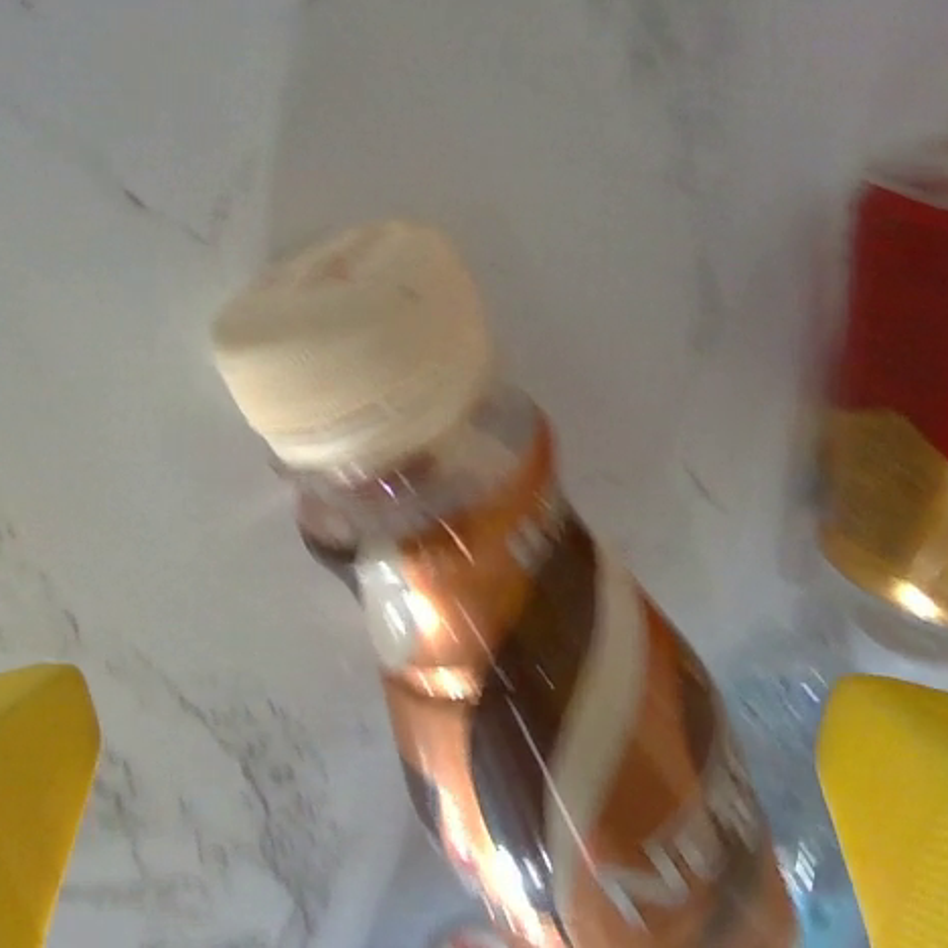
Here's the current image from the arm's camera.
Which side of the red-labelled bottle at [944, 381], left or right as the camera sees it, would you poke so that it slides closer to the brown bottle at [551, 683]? right
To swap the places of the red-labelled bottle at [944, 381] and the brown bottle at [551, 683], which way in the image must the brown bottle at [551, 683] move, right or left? right
